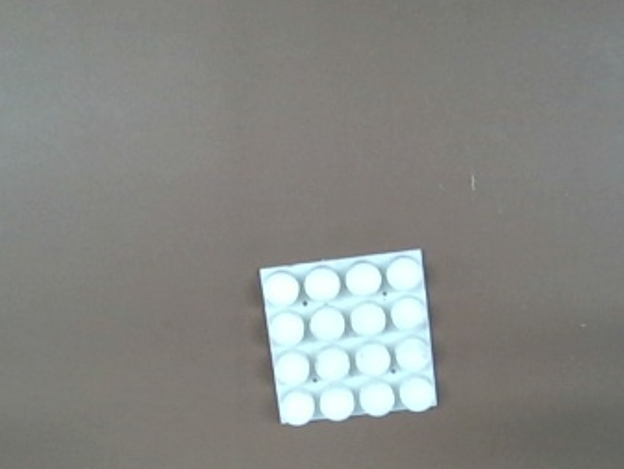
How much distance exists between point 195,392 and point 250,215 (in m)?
0.151

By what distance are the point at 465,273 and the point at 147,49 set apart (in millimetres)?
303

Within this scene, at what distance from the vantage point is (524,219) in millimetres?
564

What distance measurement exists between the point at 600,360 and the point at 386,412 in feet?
0.584

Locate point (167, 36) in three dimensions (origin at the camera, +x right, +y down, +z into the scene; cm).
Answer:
(-11.1, -15.1, 56.1)

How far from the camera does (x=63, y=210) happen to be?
0.572 m

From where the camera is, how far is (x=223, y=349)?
0.577 metres

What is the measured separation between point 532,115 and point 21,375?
1.506ft

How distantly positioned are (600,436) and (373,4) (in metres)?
0.388

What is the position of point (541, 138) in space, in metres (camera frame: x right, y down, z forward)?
(0.177, -0.073, 0.559)

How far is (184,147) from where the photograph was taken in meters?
0.566

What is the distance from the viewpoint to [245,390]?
0.579 metres

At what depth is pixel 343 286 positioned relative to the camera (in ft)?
1.852

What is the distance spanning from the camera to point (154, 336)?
57.8 cm

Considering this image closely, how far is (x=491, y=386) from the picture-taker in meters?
0.574

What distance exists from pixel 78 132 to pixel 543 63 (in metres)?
0.363

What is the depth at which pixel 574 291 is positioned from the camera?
0.566 m

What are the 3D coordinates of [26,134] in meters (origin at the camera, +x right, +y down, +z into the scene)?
(-0.225, -0.078, 0.569)
